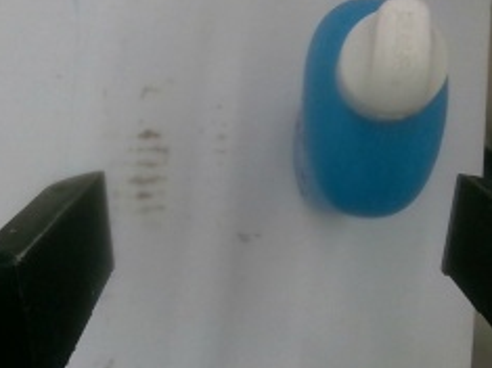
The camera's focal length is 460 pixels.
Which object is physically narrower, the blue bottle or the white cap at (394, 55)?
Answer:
The white cap
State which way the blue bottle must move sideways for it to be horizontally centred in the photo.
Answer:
Left
